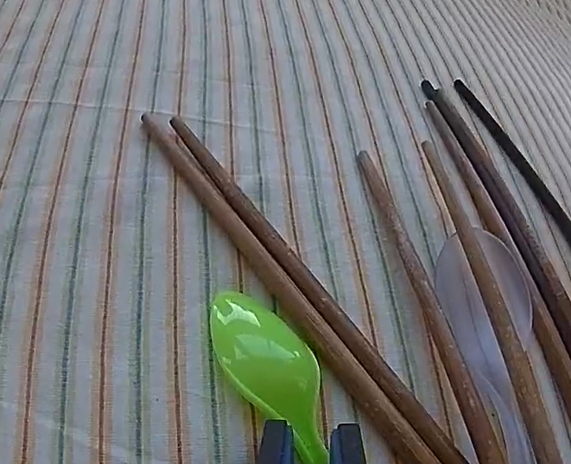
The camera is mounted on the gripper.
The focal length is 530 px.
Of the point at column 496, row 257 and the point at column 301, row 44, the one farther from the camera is the point at column 301, row 44.
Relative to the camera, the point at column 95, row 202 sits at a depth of 15.2cm.
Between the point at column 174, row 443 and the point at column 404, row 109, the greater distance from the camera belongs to the point at column 404, row 109.
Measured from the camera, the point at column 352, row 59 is 23.6cm away.
